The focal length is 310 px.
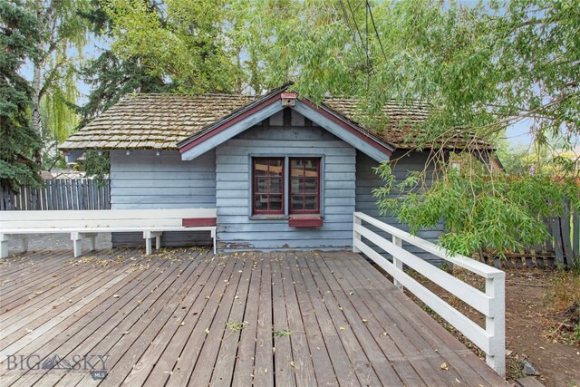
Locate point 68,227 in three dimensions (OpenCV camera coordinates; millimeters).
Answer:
(-4594, 695, 6383)

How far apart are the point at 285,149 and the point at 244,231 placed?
1.86m

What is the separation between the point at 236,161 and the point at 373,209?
10.9 feet

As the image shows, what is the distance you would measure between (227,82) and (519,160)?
11.9 metres

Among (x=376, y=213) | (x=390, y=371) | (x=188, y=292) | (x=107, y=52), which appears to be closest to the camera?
(x=390, y=371)

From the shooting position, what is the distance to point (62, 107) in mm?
14914

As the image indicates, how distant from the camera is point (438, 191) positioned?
299 centimetres

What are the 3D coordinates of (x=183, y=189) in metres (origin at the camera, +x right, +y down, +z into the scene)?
(-2.40, -0.08, 6.93)

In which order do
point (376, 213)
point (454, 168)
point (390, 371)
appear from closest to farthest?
point (390, 371) < point (454, 168) < point (376, 213)

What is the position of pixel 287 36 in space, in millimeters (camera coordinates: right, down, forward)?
(-33, -2266, 4449)

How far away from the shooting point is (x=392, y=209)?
3.46m

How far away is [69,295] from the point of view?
4.02 m

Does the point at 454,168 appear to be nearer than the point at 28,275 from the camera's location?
Yes

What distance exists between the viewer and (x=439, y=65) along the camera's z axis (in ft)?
12.7

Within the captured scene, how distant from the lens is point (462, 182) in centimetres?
302

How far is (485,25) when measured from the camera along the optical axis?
12.9 ft

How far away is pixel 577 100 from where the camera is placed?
344cm

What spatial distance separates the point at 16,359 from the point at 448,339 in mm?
3765

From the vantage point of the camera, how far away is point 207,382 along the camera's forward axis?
7.43 feet

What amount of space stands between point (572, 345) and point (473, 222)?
261 cm

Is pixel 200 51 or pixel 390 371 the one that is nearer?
pixel 390 371

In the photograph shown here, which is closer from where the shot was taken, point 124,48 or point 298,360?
point 298,360

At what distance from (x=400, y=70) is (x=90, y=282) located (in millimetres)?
5220
